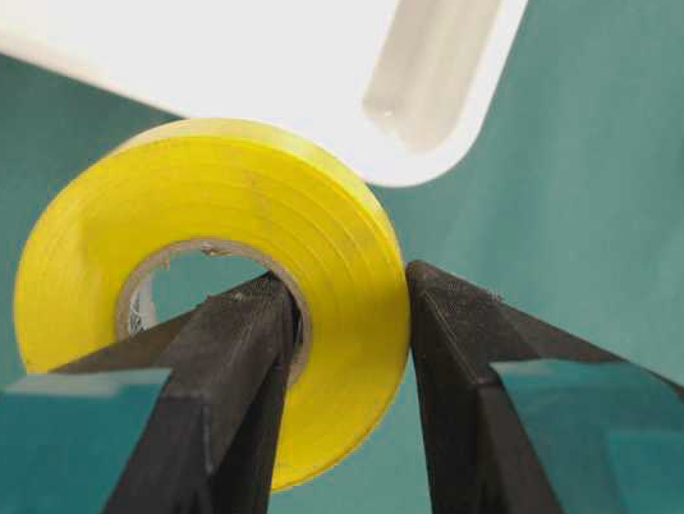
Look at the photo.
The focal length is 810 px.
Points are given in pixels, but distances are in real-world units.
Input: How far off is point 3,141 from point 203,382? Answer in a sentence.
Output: The vector from point 203,382 to point 3,141 has a length of 262 millimeters.
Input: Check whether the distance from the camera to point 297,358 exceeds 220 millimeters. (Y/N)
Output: N.
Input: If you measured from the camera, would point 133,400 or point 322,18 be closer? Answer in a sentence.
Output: Looking at point 133,400 and point 322,18, the camera sits closer to point 133,400.
